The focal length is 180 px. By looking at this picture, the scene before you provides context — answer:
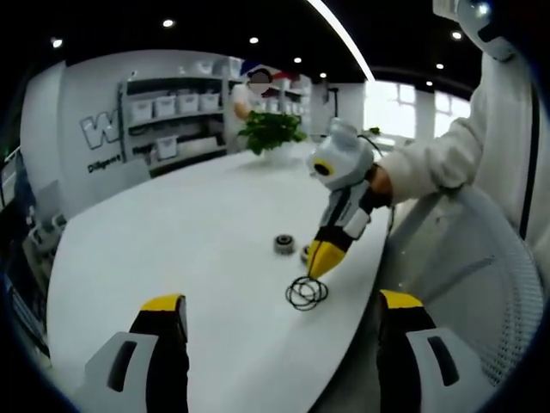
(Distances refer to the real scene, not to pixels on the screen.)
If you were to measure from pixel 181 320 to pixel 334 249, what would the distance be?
167 millimetres

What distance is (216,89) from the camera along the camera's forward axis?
7.892 feet

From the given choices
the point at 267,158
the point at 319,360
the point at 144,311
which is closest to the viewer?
the point at 144,311

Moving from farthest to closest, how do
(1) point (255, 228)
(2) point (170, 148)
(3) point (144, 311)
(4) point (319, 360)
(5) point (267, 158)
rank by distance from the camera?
(2) point (170, 148), (5) point (267, 158), (1) point (255, 228), (4) point (319, 360), (3) point (144, 311)

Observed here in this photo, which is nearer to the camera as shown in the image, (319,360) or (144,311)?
(144,311)

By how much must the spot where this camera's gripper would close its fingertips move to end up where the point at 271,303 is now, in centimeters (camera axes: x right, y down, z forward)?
(-1.4, 7.0, 12.4)

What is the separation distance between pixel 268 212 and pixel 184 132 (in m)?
2.724

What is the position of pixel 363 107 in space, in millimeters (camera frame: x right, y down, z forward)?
(2433, -3040, 4266)

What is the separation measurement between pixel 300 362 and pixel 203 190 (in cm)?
65.3

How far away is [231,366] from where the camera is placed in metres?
0.150

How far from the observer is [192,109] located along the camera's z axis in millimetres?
1891

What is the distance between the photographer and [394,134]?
4.080 meters

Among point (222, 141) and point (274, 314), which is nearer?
point (274, 314)

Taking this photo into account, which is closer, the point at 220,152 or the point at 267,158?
the point at 267,158

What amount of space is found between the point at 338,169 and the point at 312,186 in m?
0.456

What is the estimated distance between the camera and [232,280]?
0.916ft

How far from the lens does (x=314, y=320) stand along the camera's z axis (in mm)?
210

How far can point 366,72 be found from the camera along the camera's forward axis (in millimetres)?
3227

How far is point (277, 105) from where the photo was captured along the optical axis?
332.9cm

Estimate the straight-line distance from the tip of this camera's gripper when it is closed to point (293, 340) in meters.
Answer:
0.120

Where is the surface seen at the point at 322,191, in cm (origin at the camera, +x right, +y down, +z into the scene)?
(14.7, -7.3, 61.1)

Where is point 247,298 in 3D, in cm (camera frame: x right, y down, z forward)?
(-4.6, 12.5, 24.7)

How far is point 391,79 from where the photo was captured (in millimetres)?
3432

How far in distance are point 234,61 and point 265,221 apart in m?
3.037

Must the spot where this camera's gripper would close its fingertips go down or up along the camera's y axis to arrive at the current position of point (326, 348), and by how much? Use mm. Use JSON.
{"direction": "down", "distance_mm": 104}

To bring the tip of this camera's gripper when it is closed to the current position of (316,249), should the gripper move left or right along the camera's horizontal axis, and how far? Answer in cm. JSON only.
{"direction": "right", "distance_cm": 4.2}

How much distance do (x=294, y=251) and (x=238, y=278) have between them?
11.6 centimetres
